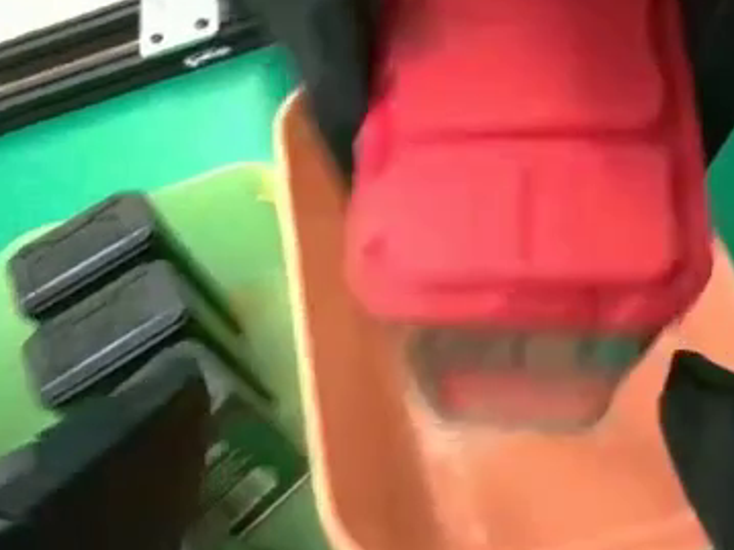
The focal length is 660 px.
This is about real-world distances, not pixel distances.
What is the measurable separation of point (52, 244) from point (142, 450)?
0.623ft

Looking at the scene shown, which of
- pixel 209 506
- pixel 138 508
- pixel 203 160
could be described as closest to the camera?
pixel 138 508

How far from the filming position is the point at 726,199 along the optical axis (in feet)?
0.954

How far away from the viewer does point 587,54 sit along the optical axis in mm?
96

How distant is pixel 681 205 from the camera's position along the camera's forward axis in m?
0.085

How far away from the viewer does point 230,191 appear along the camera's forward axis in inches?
10.83

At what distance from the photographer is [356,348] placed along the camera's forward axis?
252 mm

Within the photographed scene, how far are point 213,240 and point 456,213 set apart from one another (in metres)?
0.216

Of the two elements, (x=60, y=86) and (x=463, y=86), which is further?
(x=60, y=86)

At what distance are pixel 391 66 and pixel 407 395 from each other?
185 mm

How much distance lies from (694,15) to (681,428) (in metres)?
0.063

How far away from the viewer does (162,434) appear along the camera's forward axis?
3.32 inches

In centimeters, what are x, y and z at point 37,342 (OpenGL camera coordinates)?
(-11.0, -2.3, -22.2)

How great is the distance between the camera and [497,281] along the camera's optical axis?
0.085m

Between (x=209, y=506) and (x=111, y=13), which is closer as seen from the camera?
(x=209, y=506)

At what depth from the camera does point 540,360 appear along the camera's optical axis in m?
0.102

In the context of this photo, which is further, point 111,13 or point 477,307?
point 111,13

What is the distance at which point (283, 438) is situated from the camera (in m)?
0.238

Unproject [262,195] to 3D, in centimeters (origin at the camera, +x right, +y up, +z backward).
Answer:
(-4.4, 3.4, -28.0)

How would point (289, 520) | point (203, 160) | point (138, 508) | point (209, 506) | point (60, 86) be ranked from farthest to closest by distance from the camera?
point (60, 86) > point (203, 160) > point (289, 520) > point (209, 506) > point (138, 508)

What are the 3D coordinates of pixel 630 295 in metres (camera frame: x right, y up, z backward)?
(0.033, -0.003, -0.083)

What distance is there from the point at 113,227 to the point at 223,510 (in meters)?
0.108

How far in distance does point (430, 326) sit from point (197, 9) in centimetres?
39.1
